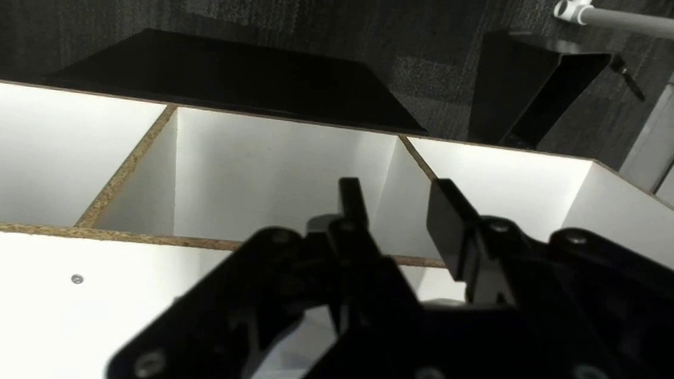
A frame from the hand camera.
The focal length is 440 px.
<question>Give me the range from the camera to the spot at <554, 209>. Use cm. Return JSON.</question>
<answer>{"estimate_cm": 67.6}</answer>
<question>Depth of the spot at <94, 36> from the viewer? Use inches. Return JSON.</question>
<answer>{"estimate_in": 36.7}</answer>
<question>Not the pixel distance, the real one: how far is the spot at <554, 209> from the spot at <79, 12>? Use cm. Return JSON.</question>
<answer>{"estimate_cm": 99.0}</answer>
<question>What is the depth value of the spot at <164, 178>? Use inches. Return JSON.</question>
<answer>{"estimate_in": 20.1}</answer>
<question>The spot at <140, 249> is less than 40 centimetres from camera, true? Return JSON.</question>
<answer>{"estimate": true}</answer>
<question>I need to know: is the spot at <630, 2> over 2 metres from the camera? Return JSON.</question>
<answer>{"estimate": false}</answer>
